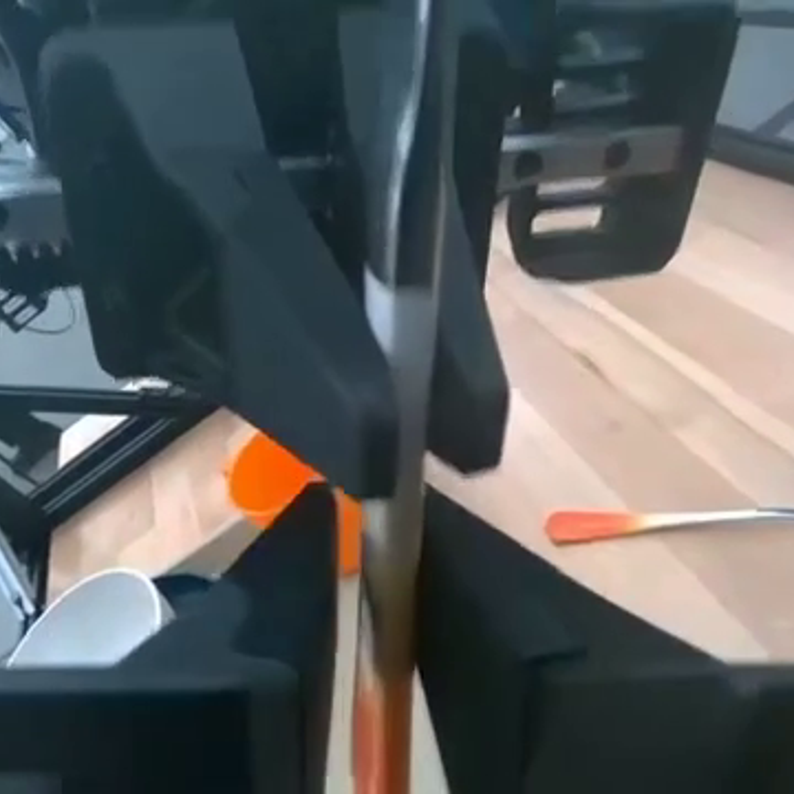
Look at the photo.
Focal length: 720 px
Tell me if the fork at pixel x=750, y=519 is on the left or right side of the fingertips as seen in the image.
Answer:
Right.
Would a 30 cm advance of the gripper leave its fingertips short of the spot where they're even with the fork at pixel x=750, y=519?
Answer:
No.
